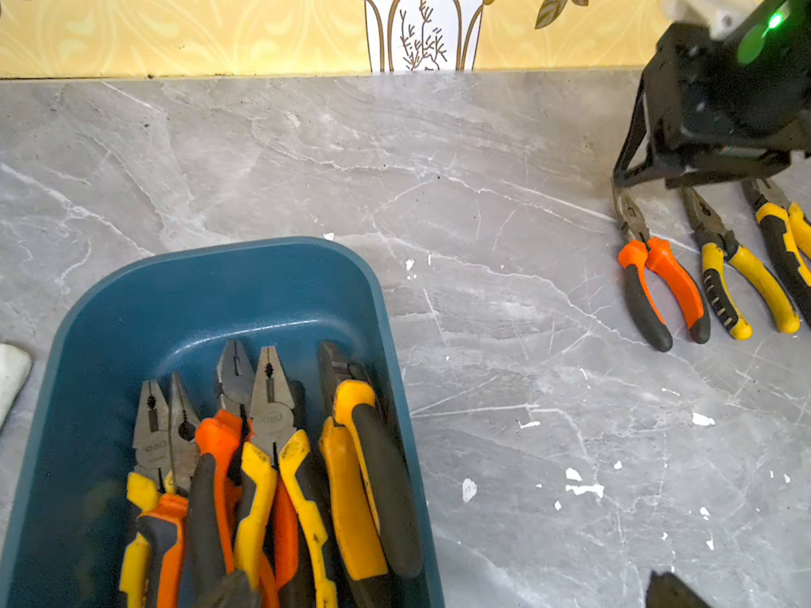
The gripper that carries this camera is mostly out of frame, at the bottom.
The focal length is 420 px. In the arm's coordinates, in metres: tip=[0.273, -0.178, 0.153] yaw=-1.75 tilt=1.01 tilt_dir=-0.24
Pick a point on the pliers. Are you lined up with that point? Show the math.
Pliers: pixel (268, 430)
Spot straight below the gripper: (428, 606)
Offset right in the image ≈ -0.085 m
Offset up in the image ≈ 0.077 m
Image right, in the arm's axes = (cos(yaw), sin(yaw)) = (cos(-1.75), sin(-1.75)) = (-0.178, -0.984)
Image up, in the arm's axes = (-sin(yaw), cos(yaw)) = (0.984, -0.178)
Move = offset right × image right + offset up × image up = -0.085 × (-0.178, -0.984) + 0.077 × (0.984, -0.178) = (0.091, 0.070) m
Target = tip + move = (0.273, -0.178) + (0.091, 0.070) = (0.364, -0.108) m
Distance to move = √(0.091² + 0.070²) = 0.115 m
Lined up (within 0.02 m)? 0.115 ≥ 0.02, so no
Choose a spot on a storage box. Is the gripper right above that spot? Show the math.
Storage box: pixel (232, 290)
Spot straight below the gripper: (428, 606)
Offset right in the image ≈ -0.124 m
Offset up in the image ≈ 0.163 m
Image right, in the arm's axes = (cos(yaw), sin(yaw)) = (cos(-1.75), sin(-1.75)) = (-0.178, -0.984)
Image up, in the arm's axes = (-sin(yaw), cos(yaw)) = (0.984, -0.178)
Move = offset right × image right + offset up × image up = -0.124 × (-0.178, -0.984) + 0.163 × (0.984, -0.178) = (0.182, 0.093) m
Target = tip + move = (0.273, -0.178) + (0.182, 0.093) = (0.455, -0.085) m
Distance to move = √(0.182² + 0.093²) = 0.204 m
Lined up (within 0.02 m)? 0.204 ≥ 0.02, so no
